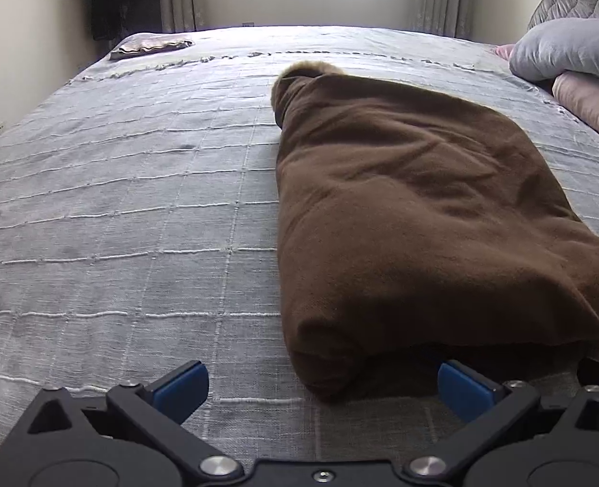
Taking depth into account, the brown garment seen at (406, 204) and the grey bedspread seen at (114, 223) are 0.294 metres apart.
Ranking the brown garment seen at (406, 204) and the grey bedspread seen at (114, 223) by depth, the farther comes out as the grey bedspread.
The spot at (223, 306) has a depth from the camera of 0.266 metres.
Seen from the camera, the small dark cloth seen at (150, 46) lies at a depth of 1.085 metres.
